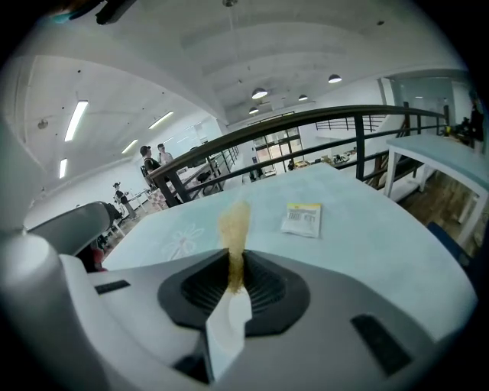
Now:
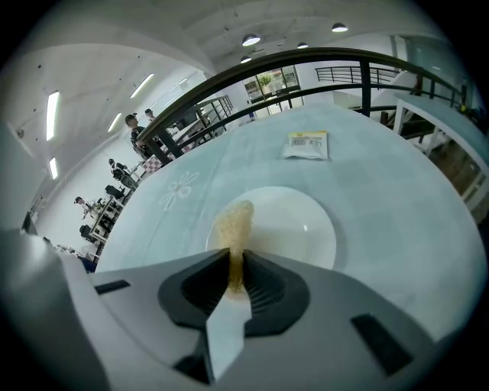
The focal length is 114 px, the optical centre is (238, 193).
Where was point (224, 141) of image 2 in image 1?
[229, 200]
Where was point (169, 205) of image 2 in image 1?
[173, 256]
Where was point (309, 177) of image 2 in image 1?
[300, 255]
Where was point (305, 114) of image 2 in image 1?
[303, 179]
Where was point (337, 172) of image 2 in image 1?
[325, 250]
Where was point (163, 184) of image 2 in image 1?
[168, 230]
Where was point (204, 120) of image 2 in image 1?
[212, 164]
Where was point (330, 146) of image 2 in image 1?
[322, 220]
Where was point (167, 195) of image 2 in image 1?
[172, 245]
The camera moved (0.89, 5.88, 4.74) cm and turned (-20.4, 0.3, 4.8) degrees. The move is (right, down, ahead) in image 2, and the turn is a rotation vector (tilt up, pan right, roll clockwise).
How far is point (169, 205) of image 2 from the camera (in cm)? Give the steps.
Match in image 1: (173, 256)
Lens distortion: too large to triangulate
Depth by eye ≈ 29.1 cm
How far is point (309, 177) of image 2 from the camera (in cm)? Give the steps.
Match in image 1: (300, 255)
Lens distortion: too large to triangulate
Depth by eye ≈ 16.2 cm
